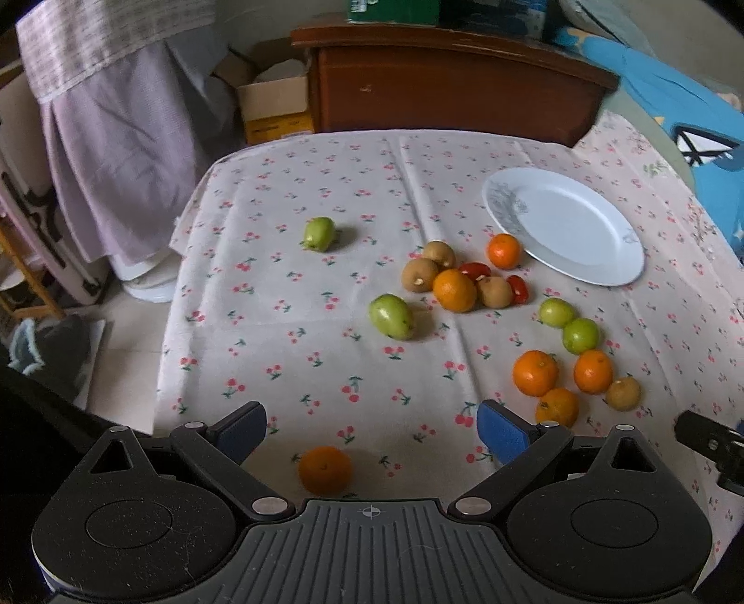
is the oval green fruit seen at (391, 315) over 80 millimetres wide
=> no
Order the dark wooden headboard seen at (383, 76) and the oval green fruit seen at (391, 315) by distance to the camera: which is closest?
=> the oval green fruit
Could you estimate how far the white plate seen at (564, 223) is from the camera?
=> 33.8 centimetres
